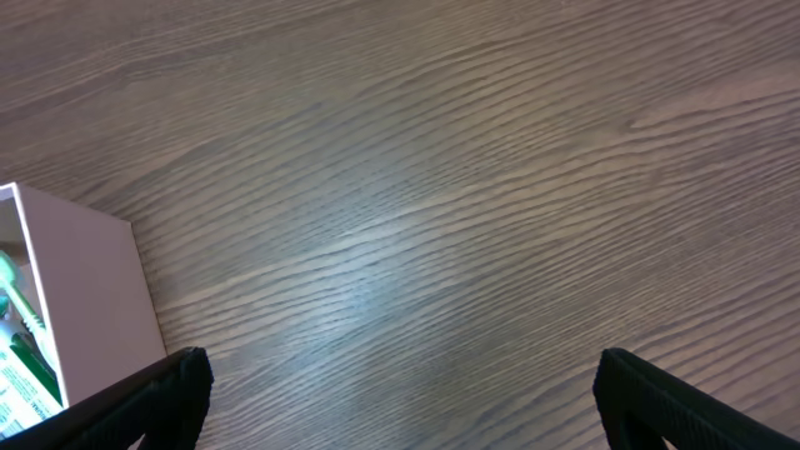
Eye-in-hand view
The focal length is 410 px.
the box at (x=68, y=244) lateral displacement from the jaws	Left by 0.204 m
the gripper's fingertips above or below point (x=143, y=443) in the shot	Above
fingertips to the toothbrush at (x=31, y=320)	0.303 m
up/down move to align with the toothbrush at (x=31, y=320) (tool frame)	Down by 0.100 m
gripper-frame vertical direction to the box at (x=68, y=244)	Down
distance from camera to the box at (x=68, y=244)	0.248 m
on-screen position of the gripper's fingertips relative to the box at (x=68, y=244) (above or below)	Below
